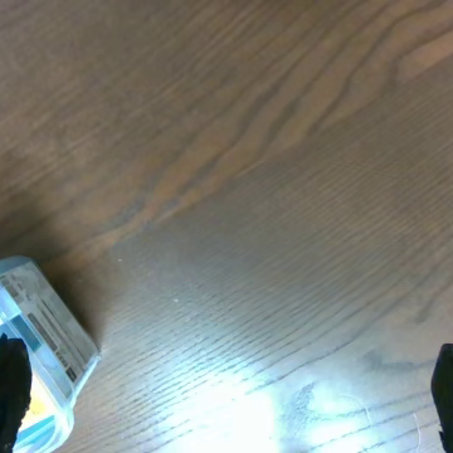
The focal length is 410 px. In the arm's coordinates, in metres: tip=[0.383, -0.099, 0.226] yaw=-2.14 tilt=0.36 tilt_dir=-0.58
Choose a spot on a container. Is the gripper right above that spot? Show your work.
Container: at (5, 282)
Where the gripper would land: (230, 248)
Gap right in the image ~ -0.153 m
Gap up in the image ~ -0.017 m
Image right, in the arm's axes = (cos(yaw), sin(yaw)) = (cos(-2.14), sin(-2.14)) = (-0.539, -0.842)
Image up, in the arm's axes = (-sin(yaw), cos(yaw)) = (0.842, -0.539)
Move = gap right * image right + gap up * image up = -0.153 * (-0.539, -0.842) + (-0.017) * (0.842, -0.539) = (0.068, 0.138) m
Goal = tip + move = (0.383, -0.099) + (0.068, 0.138) = (0.451, 0.039) m
Distance to move = sqrt(0.068**2 + 0.138**2) = 0.154 m
Lined up (within 0.02 m)? 0.154 >= 0.02, so no
